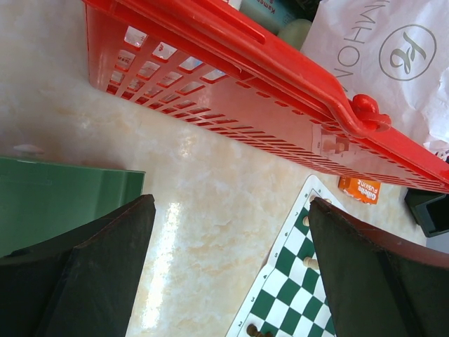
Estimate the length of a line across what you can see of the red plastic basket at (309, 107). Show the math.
True span ≈ 18.8 cm
Opposite edges: (86, 17), (406, 136)
Span in pixels = sqrt((406 - 86)^2 + (136 - 17)^2) = 341 px
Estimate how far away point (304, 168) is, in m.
0.458
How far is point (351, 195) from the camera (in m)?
0.506
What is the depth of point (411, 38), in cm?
19.0
